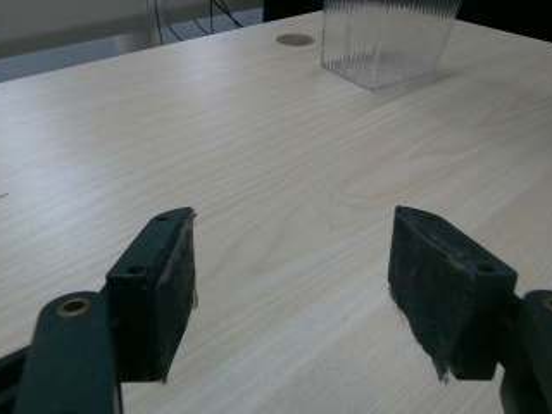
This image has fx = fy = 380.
Compute the norm of the vector from the point at [181, 76] to the point at [175, 244]. Give it in millimeters. Roughly is fine.
Answer: Going straight from the point at [181, 76] to the point at [175, 244] covers 337 mm.
how far away is the point at [209, 388] from the camera in this shot
Give it in millimeters. Roughly is fine.
Answer: The distance from the camera to the point at [209, 388] is 153 mm.
how far apart the point at [311, 43] and the point at [407, 54]
Give it in millimeters. Roughly is fine.
Answer: The point at [407, 54] lies at a distance from the point at [311, 43] of about 143 mm.
From this vantage point, how far off is the point at [311, 43] in millimeters? Roughly is fine.
Answer: The distance between the lens and the point at [311, 43] is 463 mm.
